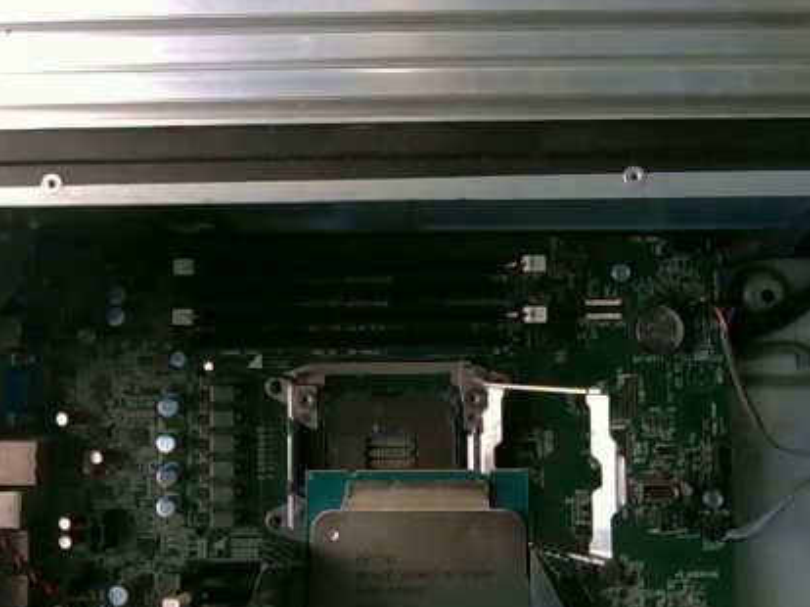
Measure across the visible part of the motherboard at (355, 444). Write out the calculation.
Actual size ≈ 28.4 cm
Endpoints: (27, 440), (727, 449)
Size in pixels = √((727 − 27)² + (449 − 440)²) = 700 px
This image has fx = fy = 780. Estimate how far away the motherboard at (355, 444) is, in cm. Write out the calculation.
Distance from the camera = focal length × actual size / size in pixels = 780 × 28.4 / 700 = 31.6 cm
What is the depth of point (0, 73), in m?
0.353
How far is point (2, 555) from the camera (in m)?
0.307
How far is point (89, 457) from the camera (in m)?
0.322
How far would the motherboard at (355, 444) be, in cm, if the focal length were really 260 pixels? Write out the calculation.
Distance from the camera = focal length × actual size / size in pixels = 260 × 28.4 / 700 = 10.5 cm
